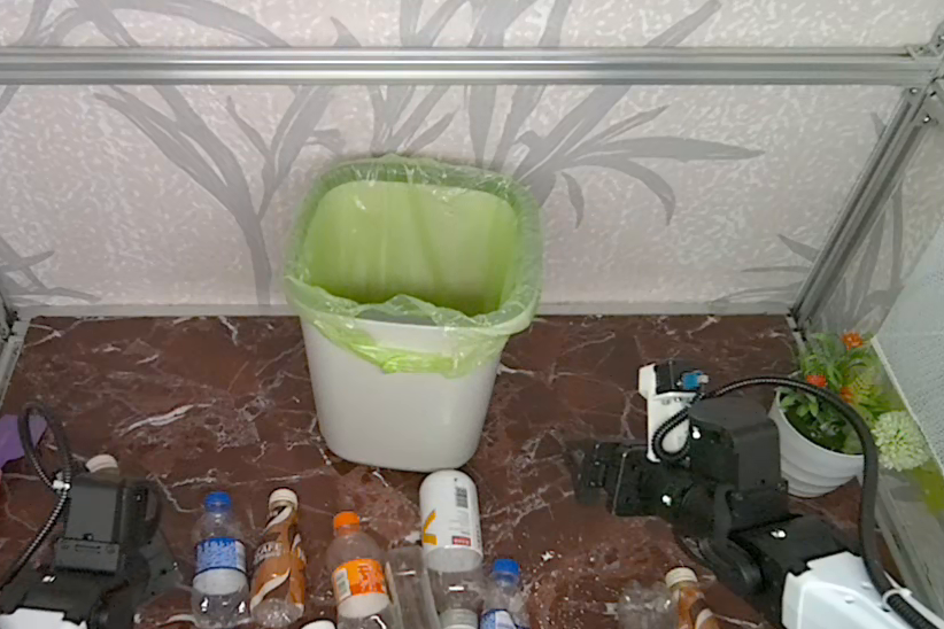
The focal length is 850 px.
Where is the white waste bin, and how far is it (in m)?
(371, 411), 0.975 m
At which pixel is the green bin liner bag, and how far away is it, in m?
(424, 266), 1.063 m
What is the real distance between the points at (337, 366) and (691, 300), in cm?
67.7
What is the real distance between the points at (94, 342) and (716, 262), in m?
0.910
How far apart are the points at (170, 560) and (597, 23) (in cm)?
74.9
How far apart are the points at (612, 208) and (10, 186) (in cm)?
81.2
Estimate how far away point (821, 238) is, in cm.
119.2
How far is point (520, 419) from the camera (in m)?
1.123
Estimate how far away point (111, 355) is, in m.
1.197
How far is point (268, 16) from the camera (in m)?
0.949
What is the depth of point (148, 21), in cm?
95.3
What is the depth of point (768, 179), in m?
1.126
